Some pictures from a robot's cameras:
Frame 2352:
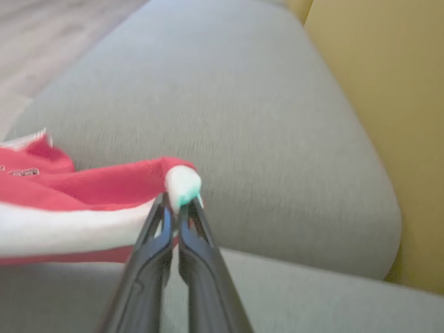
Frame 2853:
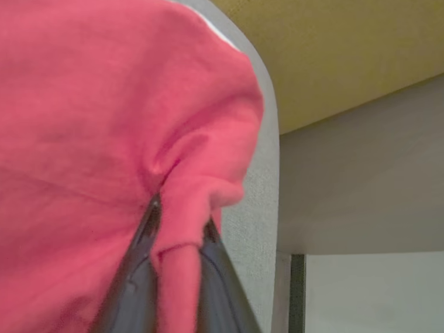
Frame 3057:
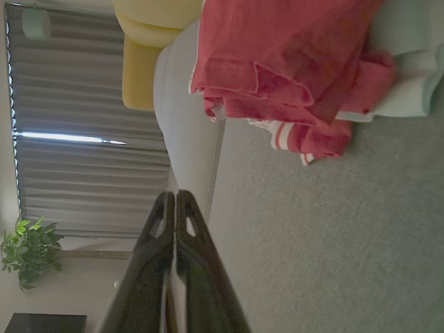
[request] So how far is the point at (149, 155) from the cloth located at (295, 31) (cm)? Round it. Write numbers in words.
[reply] three hundred eighty-one centimetres
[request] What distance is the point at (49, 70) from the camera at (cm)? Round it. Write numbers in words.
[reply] three hundred eighteen centimetres
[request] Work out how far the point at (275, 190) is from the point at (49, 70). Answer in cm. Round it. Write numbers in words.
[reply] three hundred seventy-eight centimetres
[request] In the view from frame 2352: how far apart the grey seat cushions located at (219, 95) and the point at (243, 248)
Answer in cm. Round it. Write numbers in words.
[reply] twenty-three centimetres
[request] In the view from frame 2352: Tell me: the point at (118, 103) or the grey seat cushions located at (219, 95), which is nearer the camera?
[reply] the point at (118, 103)
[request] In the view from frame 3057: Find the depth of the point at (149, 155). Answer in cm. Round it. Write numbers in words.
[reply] three hundred eighty-one centimetres
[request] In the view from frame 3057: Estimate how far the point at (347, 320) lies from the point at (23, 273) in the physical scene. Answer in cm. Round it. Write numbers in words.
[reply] three hundred sixty-eight centimetres
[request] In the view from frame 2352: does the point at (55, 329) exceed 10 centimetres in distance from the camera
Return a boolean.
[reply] true
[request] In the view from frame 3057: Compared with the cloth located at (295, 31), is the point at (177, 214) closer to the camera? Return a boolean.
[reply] true
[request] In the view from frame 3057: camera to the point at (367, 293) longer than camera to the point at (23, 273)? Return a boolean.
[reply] false
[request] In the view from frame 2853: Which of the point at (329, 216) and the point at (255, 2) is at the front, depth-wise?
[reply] the point at (255, 2)
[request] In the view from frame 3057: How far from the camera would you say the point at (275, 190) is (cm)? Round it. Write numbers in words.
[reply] twenty-four centimetres
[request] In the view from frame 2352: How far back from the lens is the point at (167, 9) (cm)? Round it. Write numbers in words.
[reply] eighty-two centimetres
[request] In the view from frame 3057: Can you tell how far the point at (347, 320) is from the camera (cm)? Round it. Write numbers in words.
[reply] sixteen centimetres
